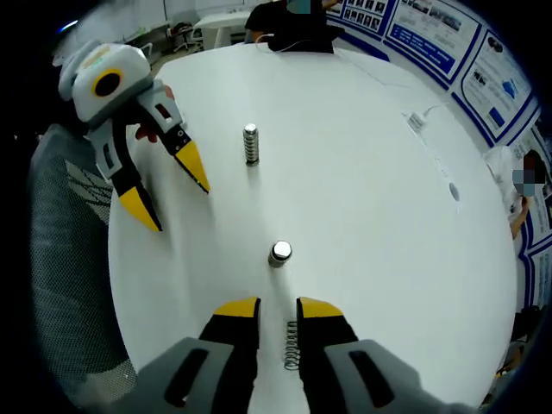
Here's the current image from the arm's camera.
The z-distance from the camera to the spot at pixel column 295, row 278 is 17 centimeters.
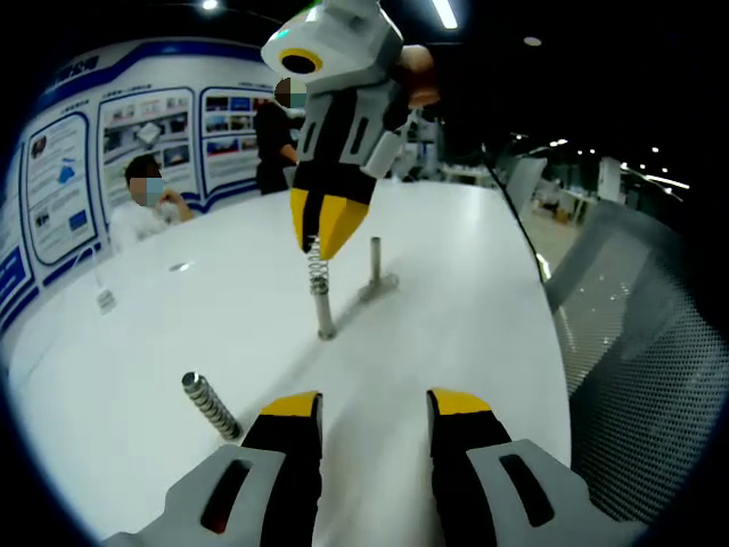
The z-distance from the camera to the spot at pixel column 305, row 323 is 23 centimeters.
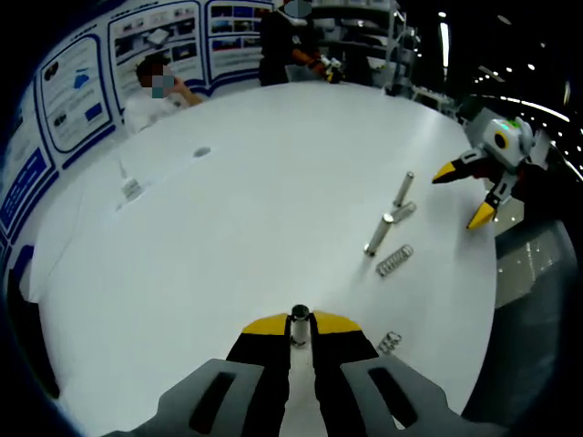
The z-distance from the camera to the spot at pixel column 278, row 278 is 19 centimeters.
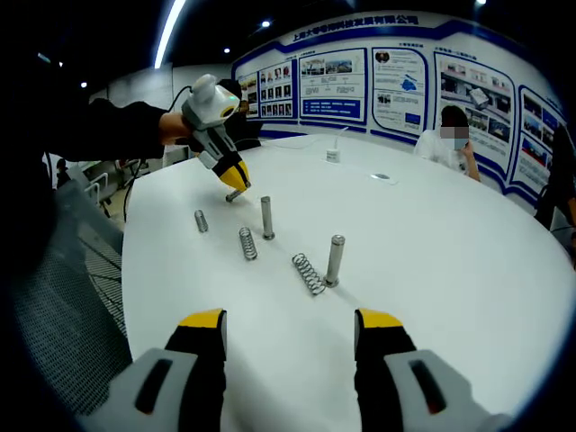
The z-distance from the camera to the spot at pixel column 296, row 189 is 38 centimeters.
